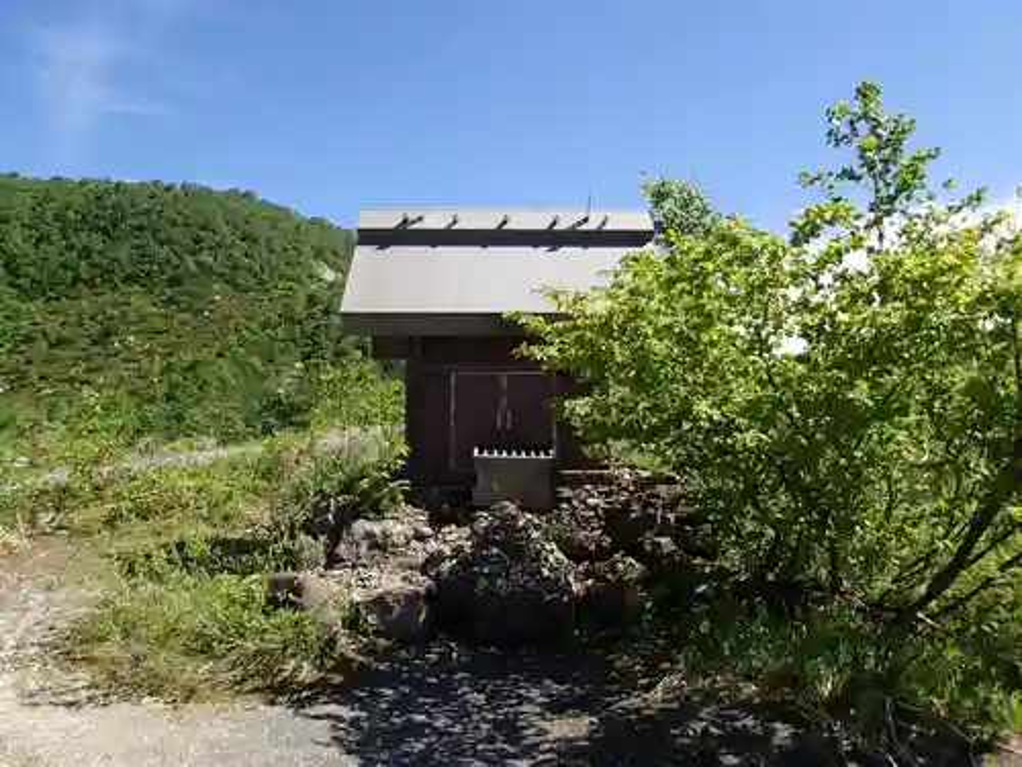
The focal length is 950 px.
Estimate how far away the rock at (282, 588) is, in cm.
692.4
